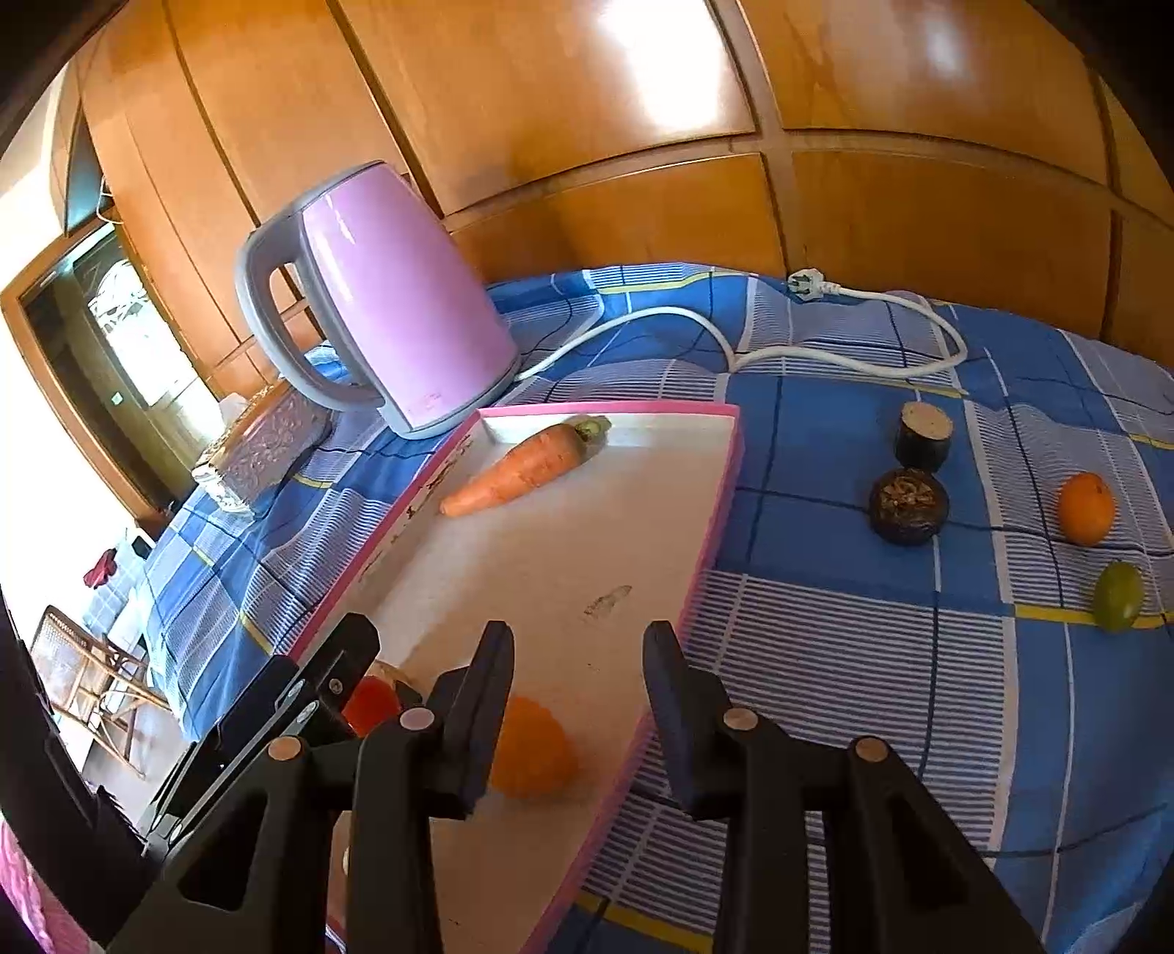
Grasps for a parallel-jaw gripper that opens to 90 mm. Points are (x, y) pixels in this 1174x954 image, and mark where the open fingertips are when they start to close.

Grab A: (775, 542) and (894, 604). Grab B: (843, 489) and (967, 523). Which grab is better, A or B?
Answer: B

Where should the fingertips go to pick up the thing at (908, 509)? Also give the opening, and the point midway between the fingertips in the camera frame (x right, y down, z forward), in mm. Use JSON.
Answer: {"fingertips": [[850, 494], [959, 540]], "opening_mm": 64, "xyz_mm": [161, 2, 179]}

